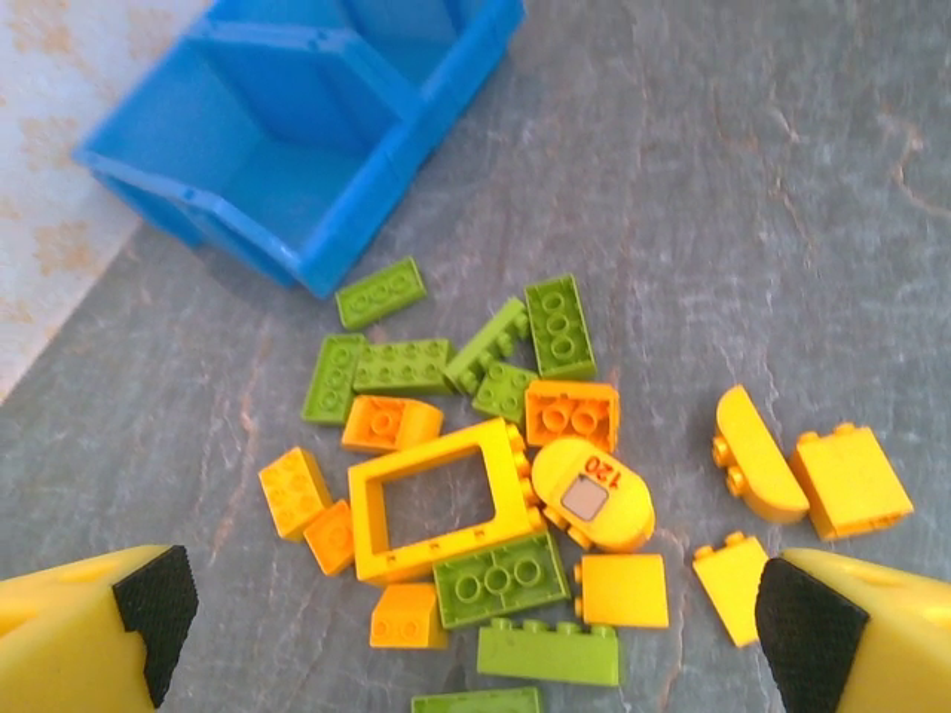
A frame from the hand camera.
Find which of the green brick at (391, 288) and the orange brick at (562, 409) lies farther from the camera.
green brick

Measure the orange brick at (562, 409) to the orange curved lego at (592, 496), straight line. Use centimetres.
5.2

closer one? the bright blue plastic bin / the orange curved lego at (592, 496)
orange curved lego

